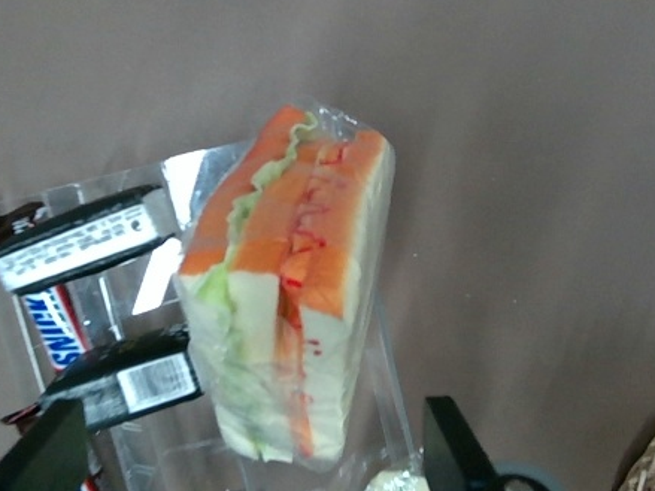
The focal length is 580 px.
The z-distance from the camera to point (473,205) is 15.6 inches.
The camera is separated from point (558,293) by 16.2 inches.
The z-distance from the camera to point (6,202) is 15.2 inches.
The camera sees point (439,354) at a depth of 16.4 inches.
